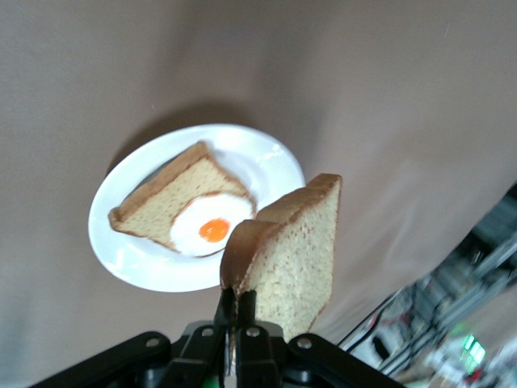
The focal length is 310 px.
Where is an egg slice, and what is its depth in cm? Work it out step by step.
Location: (202, 228)
Edge pixels: (179, 252), (234, 196)
Size in pixels = sqrt((234 - 179)^2 + (252 - 196)^2) = 78 px
Real size: about 9.3 cm
Distance = focal length * real size / size in pixels = 310 * 9.3 / 78 = 37.0 cm
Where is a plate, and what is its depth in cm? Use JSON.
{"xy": [248, 153], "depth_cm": 31.3}
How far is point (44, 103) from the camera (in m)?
0.239
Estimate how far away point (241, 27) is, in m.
0.257
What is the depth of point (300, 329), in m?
0.222
